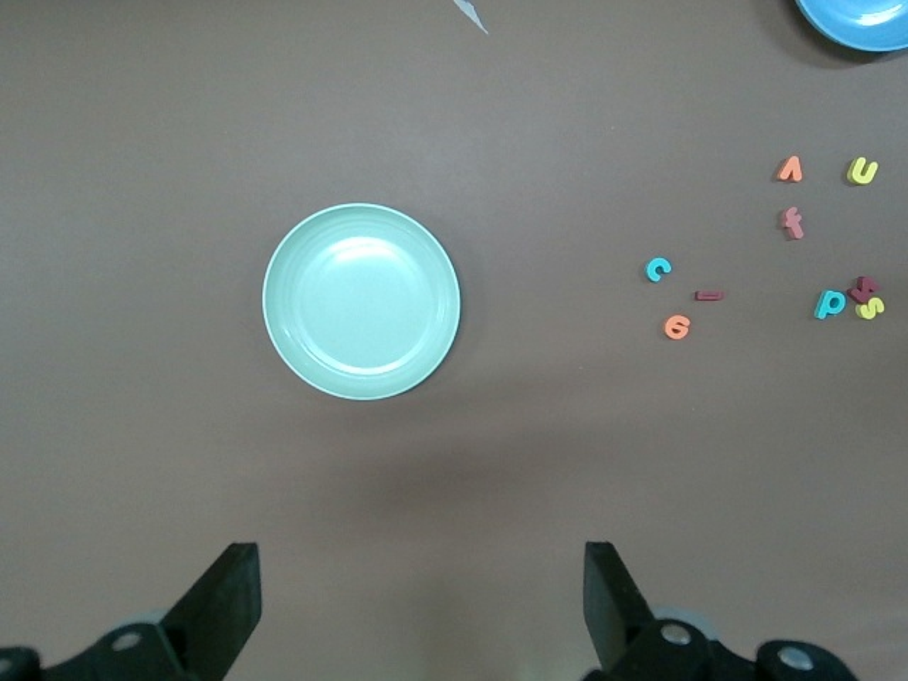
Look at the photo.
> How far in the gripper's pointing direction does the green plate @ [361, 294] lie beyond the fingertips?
Approximately 41.0 cm.
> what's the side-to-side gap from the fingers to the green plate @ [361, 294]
9.0 cm left, roughly.
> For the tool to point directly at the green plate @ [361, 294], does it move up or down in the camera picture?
Up in the wrist-cam view.
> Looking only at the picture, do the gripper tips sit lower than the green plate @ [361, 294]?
Yes.
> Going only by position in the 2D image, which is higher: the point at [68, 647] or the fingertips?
The fingertips are higher in the 2D image.
